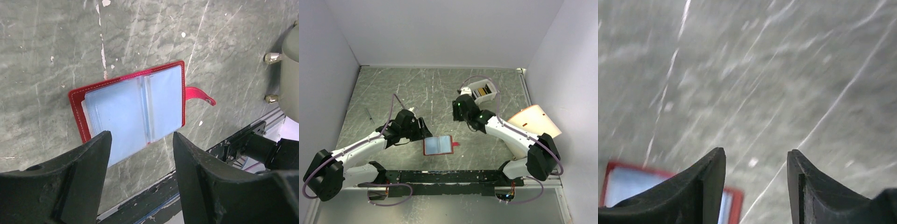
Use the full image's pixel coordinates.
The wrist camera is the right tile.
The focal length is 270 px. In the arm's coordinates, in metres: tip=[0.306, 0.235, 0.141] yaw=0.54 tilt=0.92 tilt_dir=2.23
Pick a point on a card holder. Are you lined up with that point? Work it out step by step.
Card holder: at (632, 181)
Spot straight below the gripper: (782, 141)
Offset right in the image ~ -0.164 m
Offset up in the image ~ -0.046 m
Image right, in the arm's axes = (cos(yaw), sin(yaw)) = (cos(0.54), sin(0.54)) = (0.858, 0.514)
Image up, in the arm's axes = (-sin(yaw), cos(yaw)) = (-0.514, 0.858)
Move = offset right * image right + offset up * image up = -0.164 * (0.858, 0.514) + (-0.046) * (-0.514, 0.858) = (-0.117, -0.124) m
New position = tip + move = (0.306, 0.235) + (-0.117, -0.124) = (0.189, 0.111) m
Distance to move = sqrt((-0.117)**2 + (-0.124)**2) = 0.170 m
Lined up (within 0.02 m)? 0.170 >= 0.02, so no
